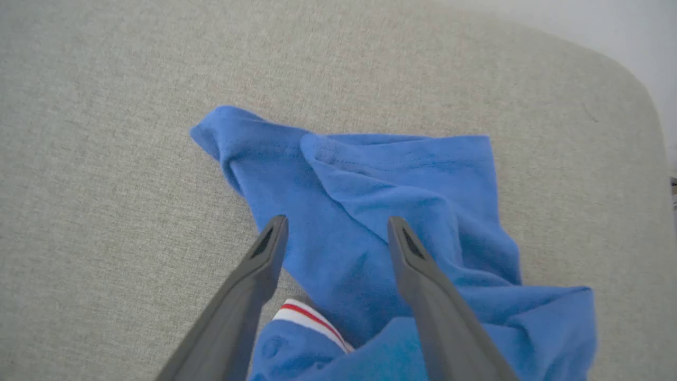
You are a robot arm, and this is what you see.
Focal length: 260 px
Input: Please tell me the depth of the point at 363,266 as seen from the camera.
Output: approximately 5.8 inches
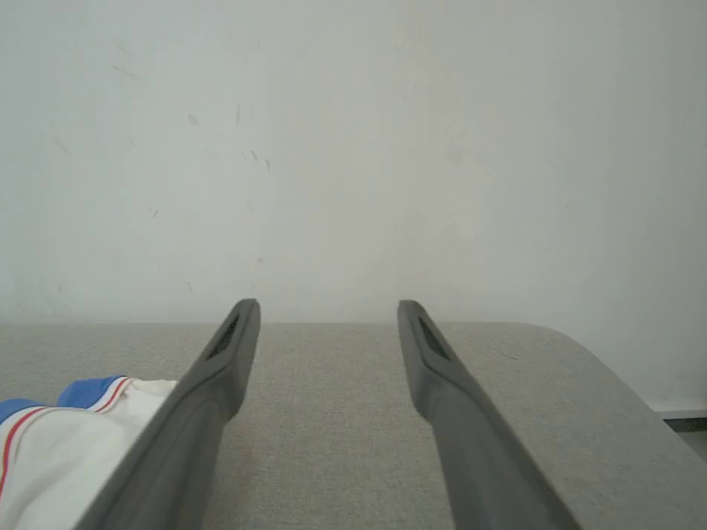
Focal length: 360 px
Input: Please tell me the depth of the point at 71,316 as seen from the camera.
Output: approximately 23.9 inches
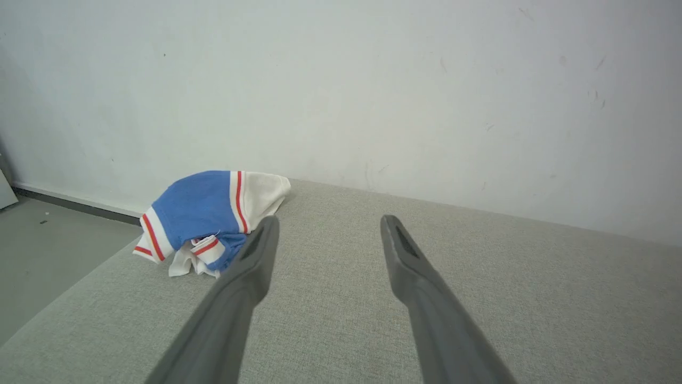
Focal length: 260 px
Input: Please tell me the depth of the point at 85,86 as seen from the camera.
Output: approximately 29.3 inches
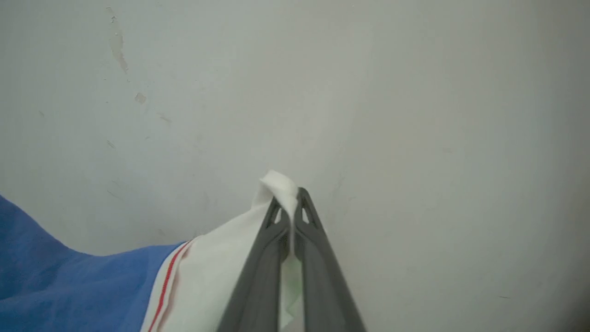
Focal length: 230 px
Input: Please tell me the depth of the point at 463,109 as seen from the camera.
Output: approximately 13.5 inches
